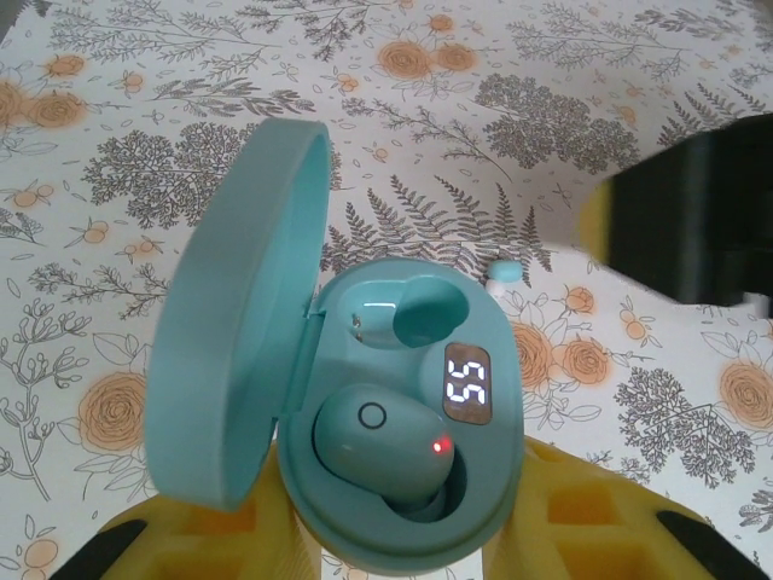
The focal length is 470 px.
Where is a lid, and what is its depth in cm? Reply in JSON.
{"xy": [232, 323], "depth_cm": 5.2}
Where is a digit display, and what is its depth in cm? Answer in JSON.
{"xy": [468, 363], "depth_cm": 8.2}
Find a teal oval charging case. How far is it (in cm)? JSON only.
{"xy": [245, 253], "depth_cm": 5.5}
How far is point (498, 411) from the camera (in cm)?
7.7
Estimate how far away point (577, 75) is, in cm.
37.9
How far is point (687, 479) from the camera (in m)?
0.259
